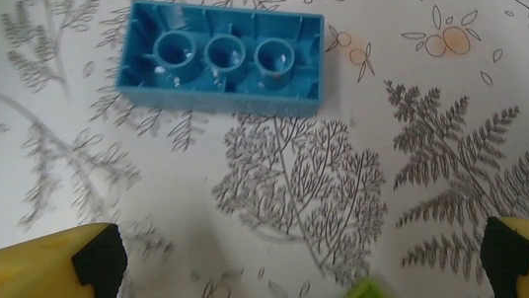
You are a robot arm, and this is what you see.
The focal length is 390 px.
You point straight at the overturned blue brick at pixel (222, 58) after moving 2.7 cm to the left and 2.6 cm up.
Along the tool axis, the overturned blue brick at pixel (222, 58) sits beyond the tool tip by 5.6 cm.
